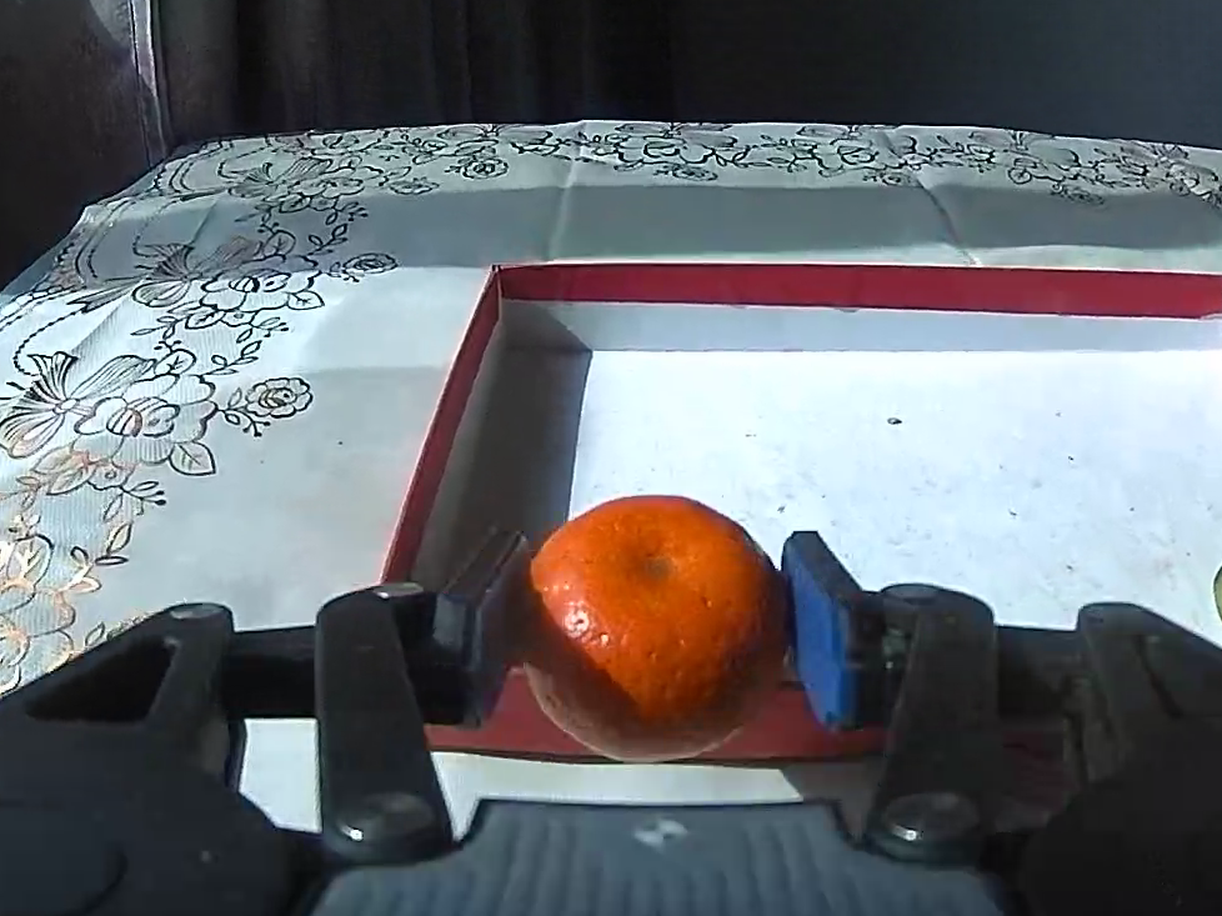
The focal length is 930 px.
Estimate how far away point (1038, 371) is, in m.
0.336
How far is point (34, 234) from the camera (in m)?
0.631
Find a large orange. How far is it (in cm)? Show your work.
Location: (659, 639)
Endpoints: (534, 628), (785, 628)
Span in pixels = 785 - 534 = 251 px
Physical span ≈ 3.6 cm
Distance from the camera = focal length · physical span / span in pixels = 930 · 3.6 / 251 = 13.3 cm
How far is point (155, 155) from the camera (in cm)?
60.5
